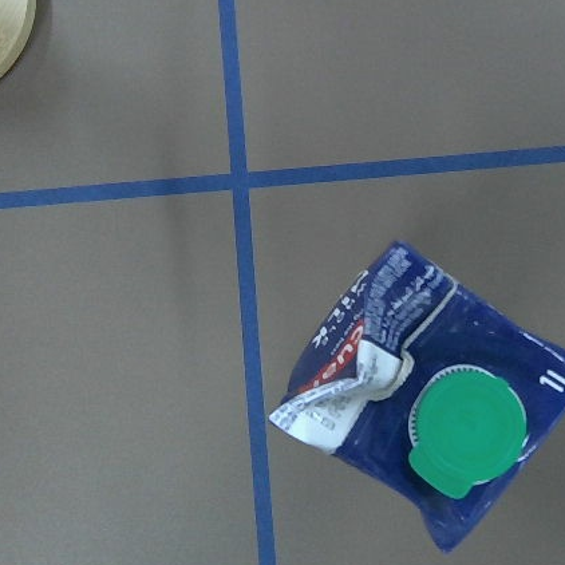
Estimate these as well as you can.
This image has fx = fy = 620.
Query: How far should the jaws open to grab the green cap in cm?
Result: 3.5 cm.
